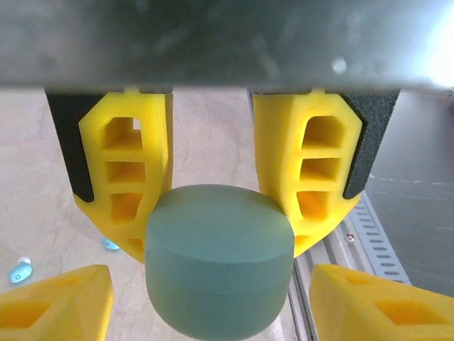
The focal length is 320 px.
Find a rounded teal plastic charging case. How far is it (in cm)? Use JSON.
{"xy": [220, 290], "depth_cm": 6.9}
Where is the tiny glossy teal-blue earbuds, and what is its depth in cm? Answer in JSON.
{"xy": [20, 271], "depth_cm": 31.5}
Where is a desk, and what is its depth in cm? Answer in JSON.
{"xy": [1, 168], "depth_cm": 42.8}
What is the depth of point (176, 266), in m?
0.072
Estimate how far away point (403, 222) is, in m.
0.438
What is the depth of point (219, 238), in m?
0.076
